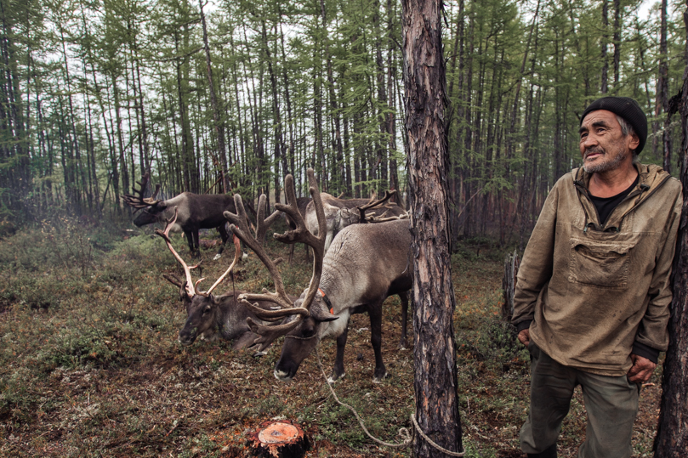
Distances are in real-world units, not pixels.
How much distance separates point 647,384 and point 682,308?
325 centimetres

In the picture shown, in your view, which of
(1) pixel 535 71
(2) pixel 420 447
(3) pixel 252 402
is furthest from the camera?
(1) pixel 535 71

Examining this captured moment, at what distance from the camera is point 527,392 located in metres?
3.95

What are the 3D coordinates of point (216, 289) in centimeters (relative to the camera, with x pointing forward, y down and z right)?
(704, 112, -219)

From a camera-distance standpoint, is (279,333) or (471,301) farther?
(471,301)

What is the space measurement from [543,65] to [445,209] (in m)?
14.1

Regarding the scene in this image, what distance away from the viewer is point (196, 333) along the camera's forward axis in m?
5.49

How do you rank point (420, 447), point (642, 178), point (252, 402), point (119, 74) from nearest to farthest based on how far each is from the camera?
point (642, 178) < point (420, 447) < point (252, 402) < point (119, 74)

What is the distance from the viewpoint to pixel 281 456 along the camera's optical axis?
2.93 metres

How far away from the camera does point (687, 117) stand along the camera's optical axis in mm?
1955

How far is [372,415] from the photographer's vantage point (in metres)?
3.62

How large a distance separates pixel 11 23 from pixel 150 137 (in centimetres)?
794

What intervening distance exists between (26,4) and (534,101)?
71.4 feet

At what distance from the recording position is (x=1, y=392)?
4.34 meters

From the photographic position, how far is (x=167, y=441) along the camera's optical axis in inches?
141

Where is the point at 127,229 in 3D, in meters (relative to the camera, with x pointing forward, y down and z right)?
(15.89, 0.16, -8.11)

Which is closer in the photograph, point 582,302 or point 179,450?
point 582,302

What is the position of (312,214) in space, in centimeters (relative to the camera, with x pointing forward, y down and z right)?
(961, -30, -68)

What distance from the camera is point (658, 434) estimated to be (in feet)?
6.55

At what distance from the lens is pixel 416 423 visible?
2.35 metres

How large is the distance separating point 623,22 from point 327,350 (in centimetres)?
1233

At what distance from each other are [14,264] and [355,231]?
868cm

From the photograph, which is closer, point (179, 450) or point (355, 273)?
point (179, 450)
